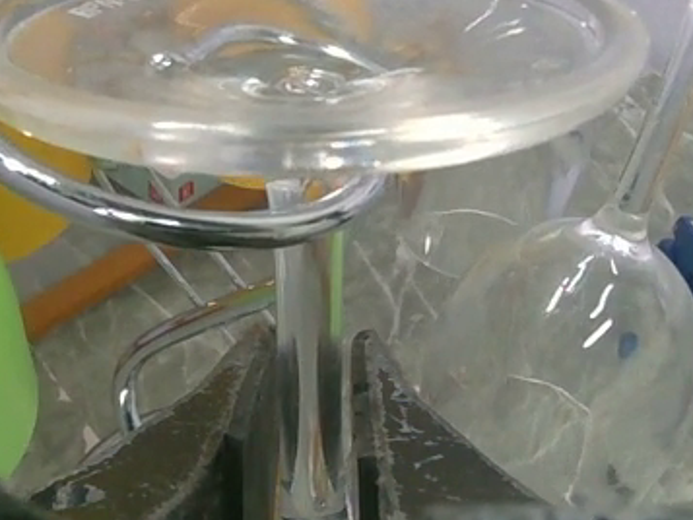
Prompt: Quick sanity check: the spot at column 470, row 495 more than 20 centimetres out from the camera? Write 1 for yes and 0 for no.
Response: 0

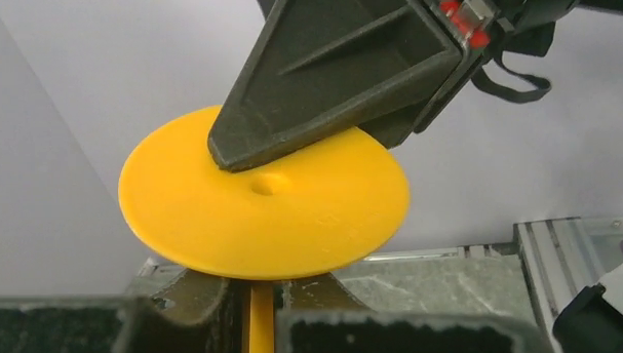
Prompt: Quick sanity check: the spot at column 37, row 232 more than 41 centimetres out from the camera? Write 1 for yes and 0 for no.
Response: 1

